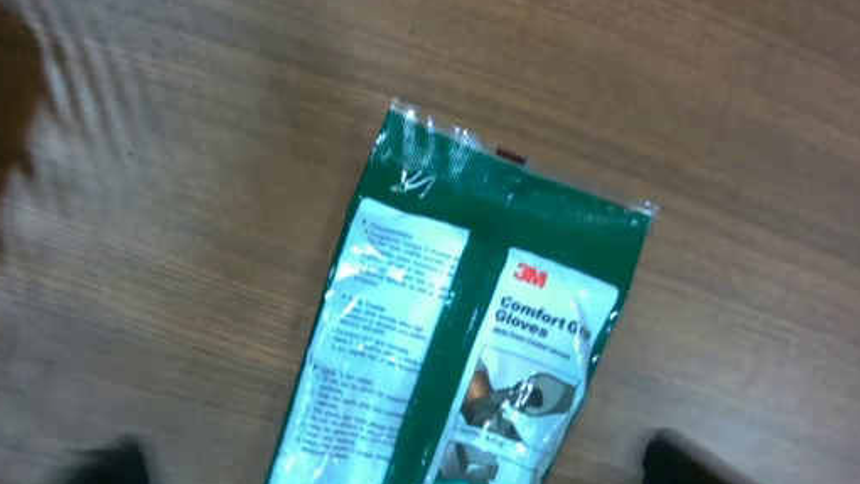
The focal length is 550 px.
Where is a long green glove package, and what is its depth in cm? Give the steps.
Pixel: (481, 272)
Endpoints: (313, 334), (563, 434)
Apparent size = sqrt((563 - 313)^2 + (434 - 334)^2) = 269 px
Actual size ≈ 12.6 cm
Depth = focal length * actual size / apparent size = 550 * 12.6 / 269 = 25.8 cm
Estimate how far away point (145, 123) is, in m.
0.245
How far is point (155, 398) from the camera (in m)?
0.246
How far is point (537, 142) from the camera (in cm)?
26.9
